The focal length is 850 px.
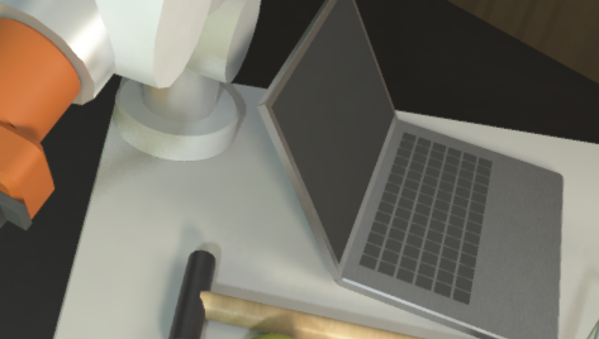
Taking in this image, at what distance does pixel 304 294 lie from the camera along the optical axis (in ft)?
2.661

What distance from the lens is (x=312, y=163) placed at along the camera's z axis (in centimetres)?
80.8

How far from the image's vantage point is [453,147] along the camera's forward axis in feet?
3.455

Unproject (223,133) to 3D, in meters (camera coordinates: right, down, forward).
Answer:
(-0.084, -0.040, 0.935)

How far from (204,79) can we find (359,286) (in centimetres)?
27.5

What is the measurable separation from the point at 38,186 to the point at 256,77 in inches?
97.44

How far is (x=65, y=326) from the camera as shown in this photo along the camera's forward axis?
713mm

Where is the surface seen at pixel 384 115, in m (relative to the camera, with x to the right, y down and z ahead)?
(0.102, -0.065, 1.030)

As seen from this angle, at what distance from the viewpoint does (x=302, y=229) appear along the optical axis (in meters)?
0.885

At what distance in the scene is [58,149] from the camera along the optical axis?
2360 millimetres

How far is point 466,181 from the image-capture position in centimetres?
99.9

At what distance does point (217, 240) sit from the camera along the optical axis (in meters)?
0.842

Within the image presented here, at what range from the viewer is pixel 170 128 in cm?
91.4

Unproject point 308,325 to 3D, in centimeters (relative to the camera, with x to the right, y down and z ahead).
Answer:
(0.7, 13.7, 74.8)

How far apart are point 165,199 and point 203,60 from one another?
0.490ft
